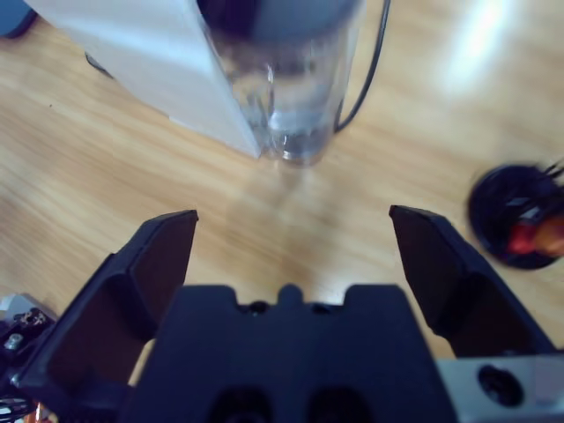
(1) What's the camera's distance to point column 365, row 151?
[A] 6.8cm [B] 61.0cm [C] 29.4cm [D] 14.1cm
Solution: C
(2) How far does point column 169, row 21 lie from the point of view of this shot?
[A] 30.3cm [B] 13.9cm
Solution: B
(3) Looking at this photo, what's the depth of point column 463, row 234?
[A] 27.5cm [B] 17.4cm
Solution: A
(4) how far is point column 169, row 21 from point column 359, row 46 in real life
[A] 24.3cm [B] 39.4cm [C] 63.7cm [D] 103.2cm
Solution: A
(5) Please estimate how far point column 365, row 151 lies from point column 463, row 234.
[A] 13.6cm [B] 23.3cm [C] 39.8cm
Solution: A
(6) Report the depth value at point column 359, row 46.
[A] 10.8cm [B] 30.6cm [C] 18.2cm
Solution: B
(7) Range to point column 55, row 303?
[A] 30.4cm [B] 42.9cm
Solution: A
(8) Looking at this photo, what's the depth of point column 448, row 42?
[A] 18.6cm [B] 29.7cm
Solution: B
